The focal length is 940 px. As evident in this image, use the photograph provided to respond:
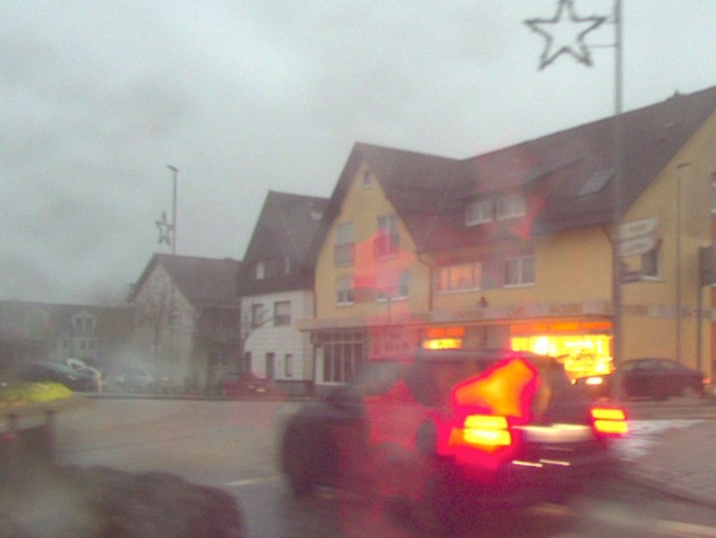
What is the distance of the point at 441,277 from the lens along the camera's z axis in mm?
42891

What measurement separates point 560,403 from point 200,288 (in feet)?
215

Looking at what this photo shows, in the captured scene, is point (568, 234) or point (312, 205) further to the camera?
point (312, 205)

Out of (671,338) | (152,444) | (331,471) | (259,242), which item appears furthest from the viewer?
(259,242)

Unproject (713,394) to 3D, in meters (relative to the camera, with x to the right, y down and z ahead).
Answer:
(10.41, 3.53, 26.52)

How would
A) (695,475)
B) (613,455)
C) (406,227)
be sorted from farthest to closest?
(406,227)
(695,475)
(613,455)

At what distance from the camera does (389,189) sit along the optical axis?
46.3 metres

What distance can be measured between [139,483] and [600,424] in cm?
555

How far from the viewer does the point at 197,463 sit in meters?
12.1

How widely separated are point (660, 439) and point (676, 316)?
28.9m

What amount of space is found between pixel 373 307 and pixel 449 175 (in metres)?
8.29

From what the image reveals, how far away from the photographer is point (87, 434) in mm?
16127

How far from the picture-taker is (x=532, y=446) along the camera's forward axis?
6565 millimetres

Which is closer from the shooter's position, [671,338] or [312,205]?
[671,338]

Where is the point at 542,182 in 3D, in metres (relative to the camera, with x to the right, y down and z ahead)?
(7.66, -3.48, 38.53)

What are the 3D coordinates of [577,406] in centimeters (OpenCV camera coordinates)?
(163, 99, 681)

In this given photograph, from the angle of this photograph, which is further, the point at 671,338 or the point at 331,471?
the point at 671,338

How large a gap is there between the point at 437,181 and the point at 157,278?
103 ft

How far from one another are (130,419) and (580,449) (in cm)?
1318

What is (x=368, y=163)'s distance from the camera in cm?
4779

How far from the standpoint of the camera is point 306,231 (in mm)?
60066

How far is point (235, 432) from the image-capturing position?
16261mm

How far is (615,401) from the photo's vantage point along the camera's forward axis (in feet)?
22.7
